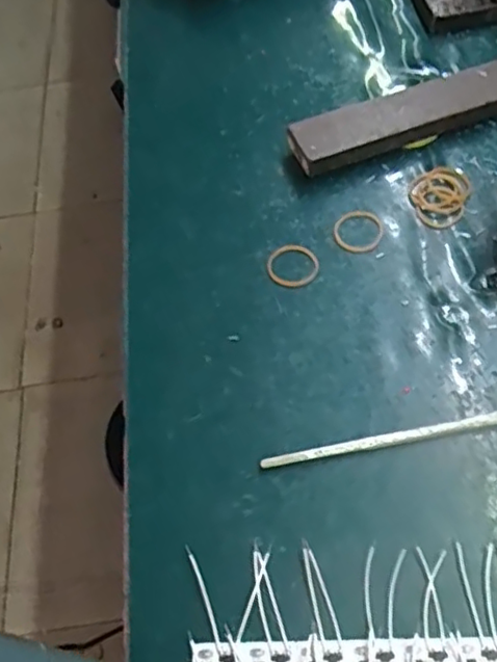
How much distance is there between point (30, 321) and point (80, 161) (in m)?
0.38

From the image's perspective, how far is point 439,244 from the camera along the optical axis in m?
0.38

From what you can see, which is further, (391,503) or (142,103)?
(142,103)

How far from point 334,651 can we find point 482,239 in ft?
0.78

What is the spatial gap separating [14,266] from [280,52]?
3.093 ft

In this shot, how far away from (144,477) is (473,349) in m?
0.18

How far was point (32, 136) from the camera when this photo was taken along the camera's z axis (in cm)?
144.6

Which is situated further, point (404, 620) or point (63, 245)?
point (63, 245)

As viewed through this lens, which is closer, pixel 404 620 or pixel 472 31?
pixel 404 620

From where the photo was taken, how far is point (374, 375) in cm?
34.1

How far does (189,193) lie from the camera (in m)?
0.42

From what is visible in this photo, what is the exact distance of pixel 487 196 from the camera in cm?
39.5

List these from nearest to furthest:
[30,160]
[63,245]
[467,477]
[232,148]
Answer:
[467,477]
[232,148]
[63,245]
[30,160]

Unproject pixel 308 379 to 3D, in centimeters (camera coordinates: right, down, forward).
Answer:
(3.2, 2.6, 34.7)

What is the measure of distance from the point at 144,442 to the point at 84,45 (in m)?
1.36

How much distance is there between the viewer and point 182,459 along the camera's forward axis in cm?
33.3

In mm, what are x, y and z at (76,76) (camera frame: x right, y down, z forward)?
(-377, -561, 1455)

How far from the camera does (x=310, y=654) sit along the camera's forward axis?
28.4cm

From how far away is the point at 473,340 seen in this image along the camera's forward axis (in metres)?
0.35

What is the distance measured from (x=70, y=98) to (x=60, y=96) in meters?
0.03

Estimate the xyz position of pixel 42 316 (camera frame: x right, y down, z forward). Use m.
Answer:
(-0.370, -0.027, 1.211)

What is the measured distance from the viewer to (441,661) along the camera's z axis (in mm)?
276

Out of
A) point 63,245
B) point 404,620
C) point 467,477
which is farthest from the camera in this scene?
point 63,245
